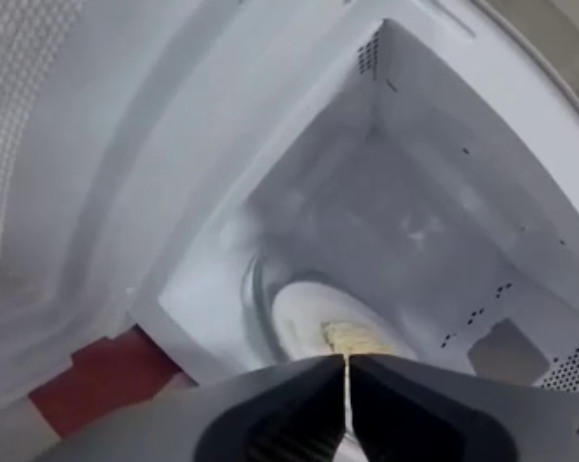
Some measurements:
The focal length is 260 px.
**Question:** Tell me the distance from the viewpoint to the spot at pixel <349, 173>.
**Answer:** 0.337 meters

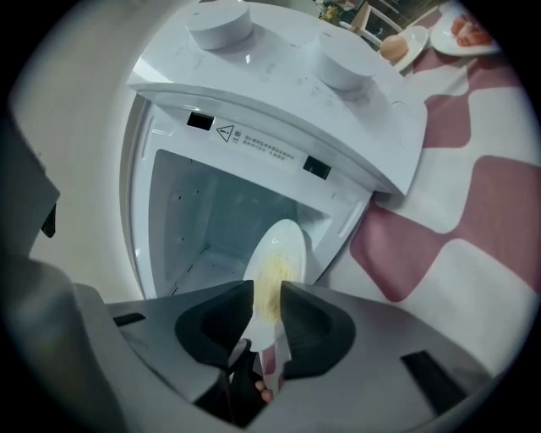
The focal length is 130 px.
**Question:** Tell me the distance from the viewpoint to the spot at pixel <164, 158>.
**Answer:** 0.100 meters

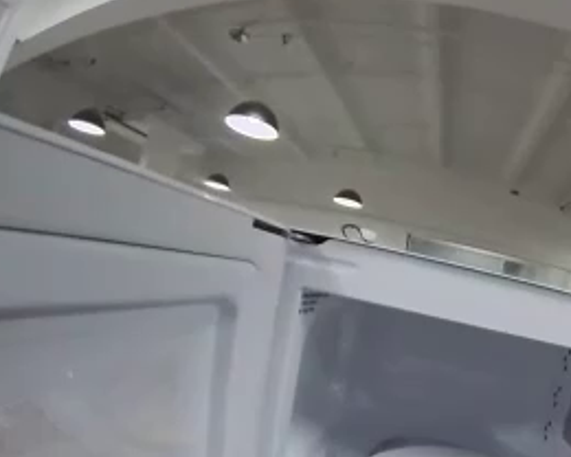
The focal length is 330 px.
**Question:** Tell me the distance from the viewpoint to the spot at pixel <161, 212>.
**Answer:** 0.120 meters

